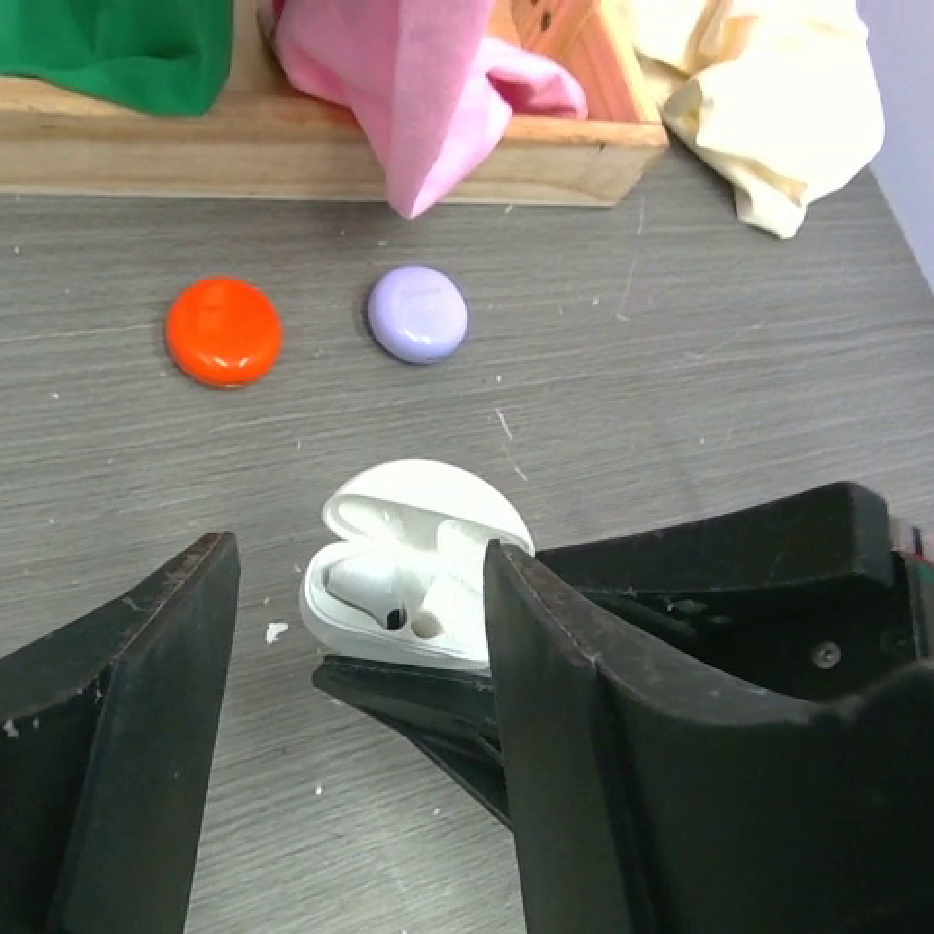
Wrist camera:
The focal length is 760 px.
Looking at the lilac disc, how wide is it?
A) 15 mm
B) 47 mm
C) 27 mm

B

